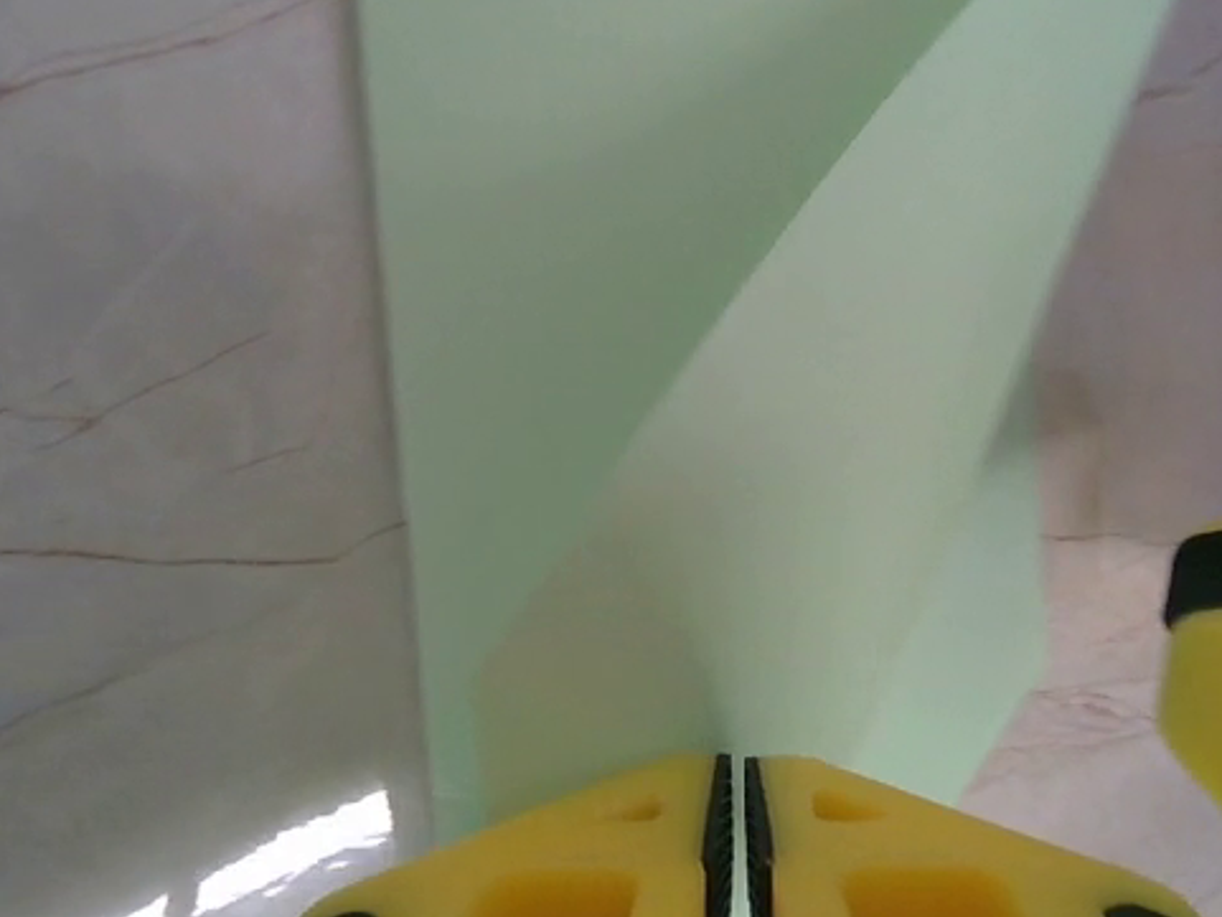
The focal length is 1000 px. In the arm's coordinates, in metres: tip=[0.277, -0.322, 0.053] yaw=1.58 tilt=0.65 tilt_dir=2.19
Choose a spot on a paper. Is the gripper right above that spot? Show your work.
Paper: at (740, 143)
Where the gripper would land: (588, 695)
Error right in the image ~ 0.021 m
Error up in the image ~ 0.067 m
Image right, in the arm's axes = (cos(yaw), sin(yaw)) = (cos(1.58), sin(1.58)) = (-0.009, 1.000)
Image up, in the arm's axes = (-sin(yaw), cos(yaw)) = (-1.000, -0.009)
Move = error right * image right + error up * image up = 0.021 * (-0.009, 1.000) + 0.067 * (-1.000, -0.009) = (-0.067, 0.020) m
New position = tip + move = (0.277, -0.322) + (-0.067, 0.020) = (0.210, -0.302) m
Length of the move = sqrt((-0.067)**2 + 0.020**2) = 0.070 m
Lined up (within 0.02 m)? 0.070 >= 0.02, so no
